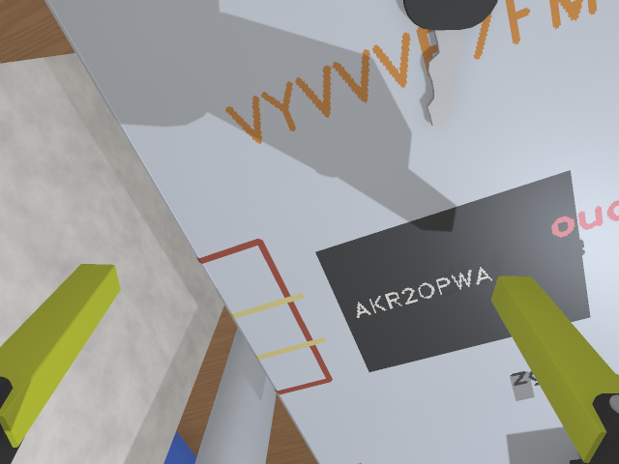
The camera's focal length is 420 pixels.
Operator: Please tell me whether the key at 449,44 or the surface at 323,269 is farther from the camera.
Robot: surface at 323,269
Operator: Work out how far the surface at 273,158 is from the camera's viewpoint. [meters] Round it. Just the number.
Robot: 0.13
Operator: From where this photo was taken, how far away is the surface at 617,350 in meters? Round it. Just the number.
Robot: 0.15
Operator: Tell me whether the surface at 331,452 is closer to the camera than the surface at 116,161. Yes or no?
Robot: Yes
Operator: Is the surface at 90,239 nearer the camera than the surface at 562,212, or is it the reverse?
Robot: surface at 562,212
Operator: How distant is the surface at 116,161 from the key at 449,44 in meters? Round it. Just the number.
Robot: 0.73
